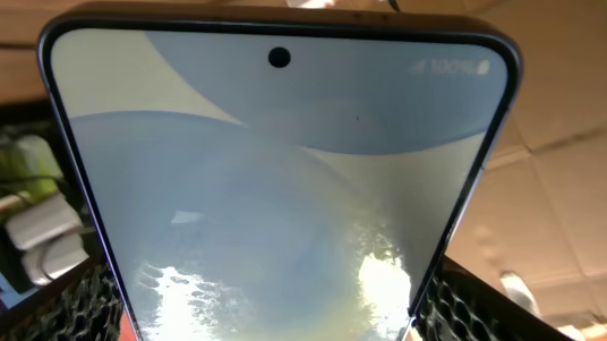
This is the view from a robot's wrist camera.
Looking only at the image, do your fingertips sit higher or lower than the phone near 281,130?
lower
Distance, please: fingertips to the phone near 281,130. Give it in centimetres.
4.6
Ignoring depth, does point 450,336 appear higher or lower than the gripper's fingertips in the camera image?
lower
